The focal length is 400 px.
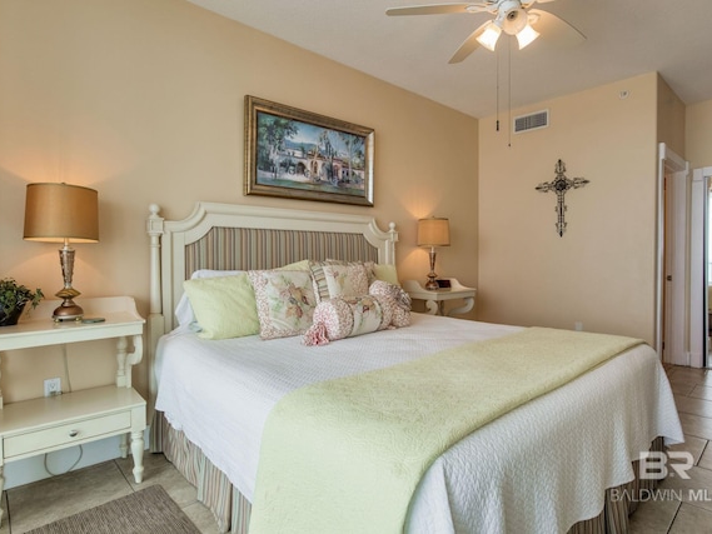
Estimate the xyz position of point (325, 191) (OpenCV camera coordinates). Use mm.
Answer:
(-239, -603, 3252)

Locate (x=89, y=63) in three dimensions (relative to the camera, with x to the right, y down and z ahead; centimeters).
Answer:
(-147, -113, 226)

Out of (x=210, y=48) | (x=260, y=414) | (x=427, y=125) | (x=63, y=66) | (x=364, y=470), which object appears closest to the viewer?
(x=364, y=470)

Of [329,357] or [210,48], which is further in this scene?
[210,48]

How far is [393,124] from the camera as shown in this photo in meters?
3.78

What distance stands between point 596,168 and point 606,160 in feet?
0.34

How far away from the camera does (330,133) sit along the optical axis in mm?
3261

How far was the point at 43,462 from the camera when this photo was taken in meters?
2.13

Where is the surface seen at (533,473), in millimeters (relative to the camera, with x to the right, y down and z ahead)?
(479, 556, 1076)

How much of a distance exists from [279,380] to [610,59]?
3.64 m

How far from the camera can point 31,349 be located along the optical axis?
2.13 metres

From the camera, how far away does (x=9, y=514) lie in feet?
6.07

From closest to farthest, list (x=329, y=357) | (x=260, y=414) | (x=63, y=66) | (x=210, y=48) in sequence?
(x=260, y=414), (x=329, y=357), (x=63, y=66), (x=210, y=48)

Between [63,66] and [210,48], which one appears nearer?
[63,66]

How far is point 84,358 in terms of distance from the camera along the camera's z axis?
89.5 inches

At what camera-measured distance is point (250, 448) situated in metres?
1.34

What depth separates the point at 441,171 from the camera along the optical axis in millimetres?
4267

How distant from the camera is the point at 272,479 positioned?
3.78 ft

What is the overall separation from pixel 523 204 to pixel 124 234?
149 inches

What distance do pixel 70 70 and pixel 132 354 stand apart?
1.57m

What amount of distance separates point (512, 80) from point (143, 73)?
9.92ft

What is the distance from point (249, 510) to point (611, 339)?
184cm
